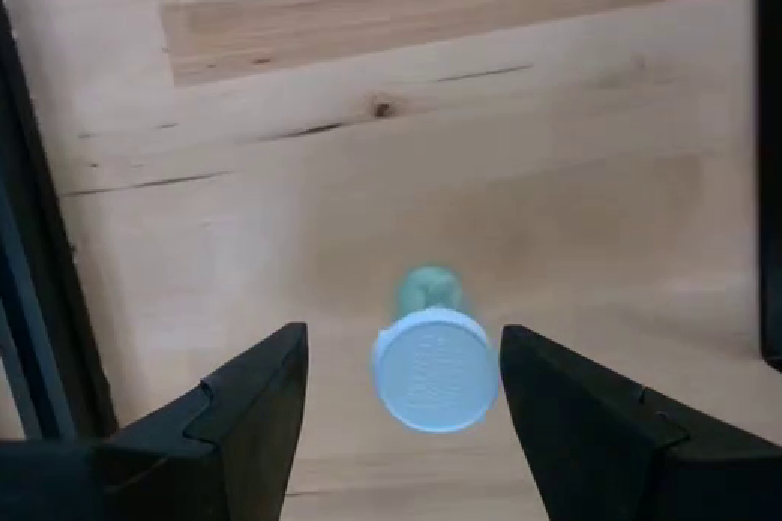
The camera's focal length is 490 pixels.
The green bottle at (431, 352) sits 10 millimetres from the gripper's fingertips.
